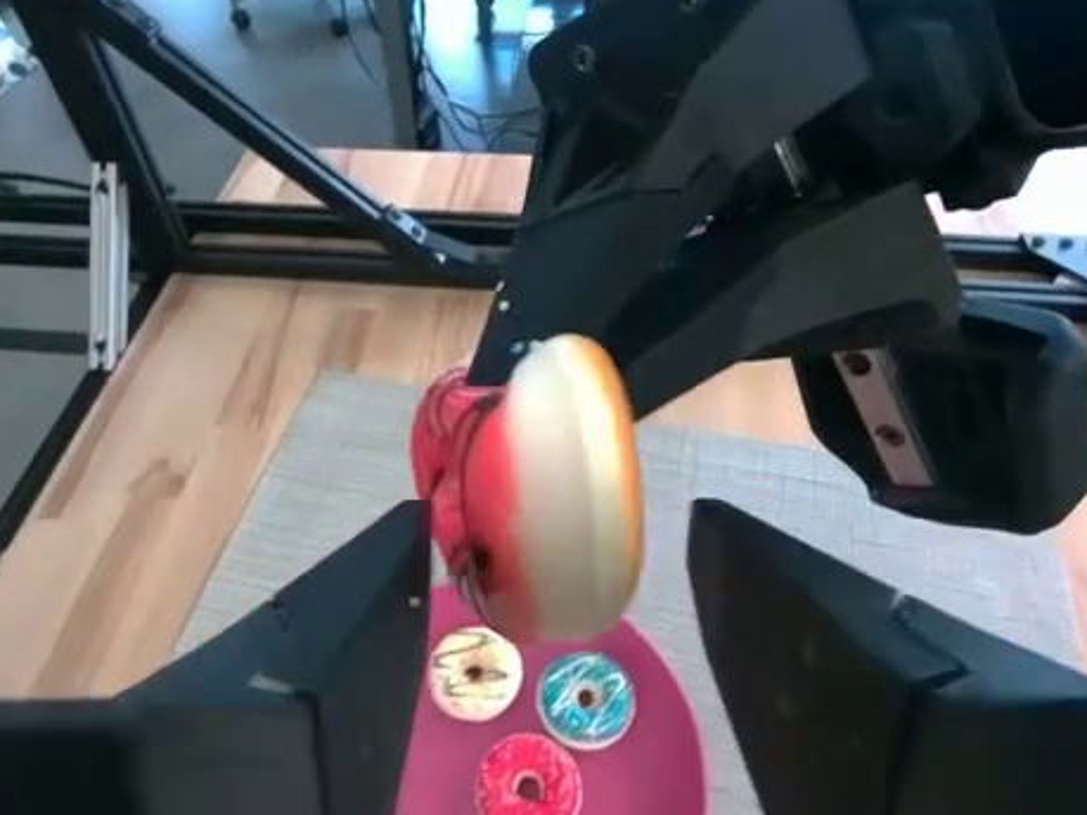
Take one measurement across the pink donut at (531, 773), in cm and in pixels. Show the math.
Actual size: about 5.0 cm
Opposite edges: (477, 786), (581, 786)
Size in pixels = 581 - 477 = 104 px
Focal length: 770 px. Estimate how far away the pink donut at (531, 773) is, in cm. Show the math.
Distance = focal length * actual size / size in pixels = 770 * 5.0 / 104 = 37.0 cm
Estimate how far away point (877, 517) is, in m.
0.473
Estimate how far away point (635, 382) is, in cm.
12.2
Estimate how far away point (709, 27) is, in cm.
11.7
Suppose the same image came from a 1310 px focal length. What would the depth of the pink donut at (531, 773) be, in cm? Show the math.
Distance = focal length * actual size / size in pixels = 1310 * 5.0 / 104 = 63.0 cm
